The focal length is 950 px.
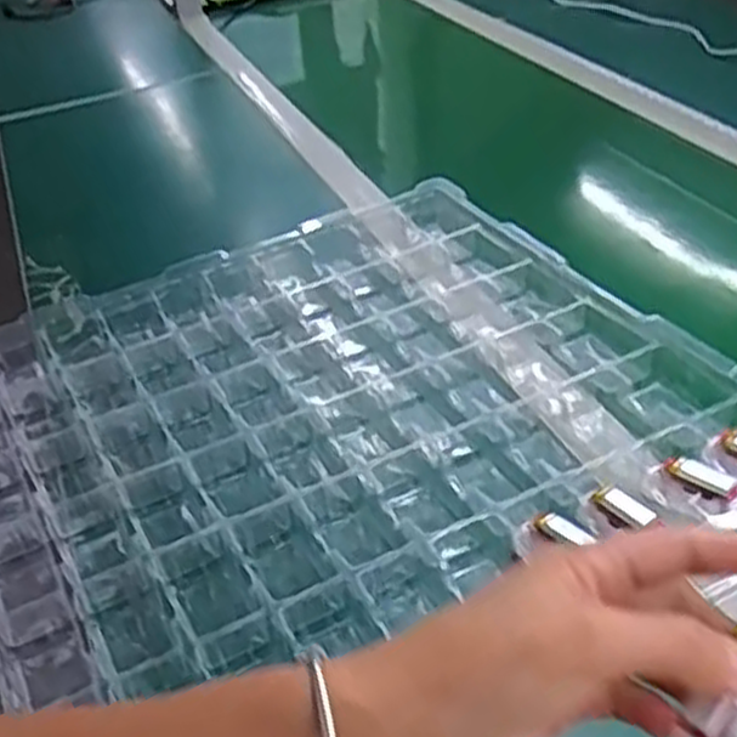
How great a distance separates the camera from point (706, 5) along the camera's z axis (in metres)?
1.56

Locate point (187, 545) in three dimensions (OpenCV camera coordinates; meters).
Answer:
(-0.100, 0.098, 0.517)

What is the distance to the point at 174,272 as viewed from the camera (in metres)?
0.76

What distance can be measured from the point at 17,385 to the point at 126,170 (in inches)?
25.15

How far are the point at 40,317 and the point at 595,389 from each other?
41.2cm

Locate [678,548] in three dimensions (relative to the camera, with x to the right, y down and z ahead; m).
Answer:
(0.106, 0.062, 0.322)

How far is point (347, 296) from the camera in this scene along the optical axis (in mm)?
739

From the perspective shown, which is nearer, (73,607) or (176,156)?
(73,607)

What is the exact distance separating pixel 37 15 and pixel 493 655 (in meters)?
1.66

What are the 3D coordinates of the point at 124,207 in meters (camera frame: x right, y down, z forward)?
(-0.323, -0.212, 1.276)

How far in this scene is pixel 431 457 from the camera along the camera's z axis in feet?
1.87

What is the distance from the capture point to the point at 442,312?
706 mm

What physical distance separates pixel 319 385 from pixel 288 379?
0.074ft

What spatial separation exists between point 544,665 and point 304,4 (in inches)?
61.97

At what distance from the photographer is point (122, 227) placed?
4.252ft

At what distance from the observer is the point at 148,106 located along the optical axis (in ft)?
4.11

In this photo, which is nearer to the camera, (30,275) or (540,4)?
(30,275)

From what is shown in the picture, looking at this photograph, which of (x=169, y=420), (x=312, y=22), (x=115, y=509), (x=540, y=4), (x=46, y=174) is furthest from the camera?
(x=312, y=22)

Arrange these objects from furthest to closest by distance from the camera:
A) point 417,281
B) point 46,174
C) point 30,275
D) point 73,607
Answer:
point 46,174 > point 30,275 > point 417,281 > point 73,607

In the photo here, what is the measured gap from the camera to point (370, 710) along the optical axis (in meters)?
0.28

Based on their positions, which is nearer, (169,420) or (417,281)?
(169,420)

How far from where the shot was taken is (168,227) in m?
1.33

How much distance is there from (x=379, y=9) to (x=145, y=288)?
1.12 meters
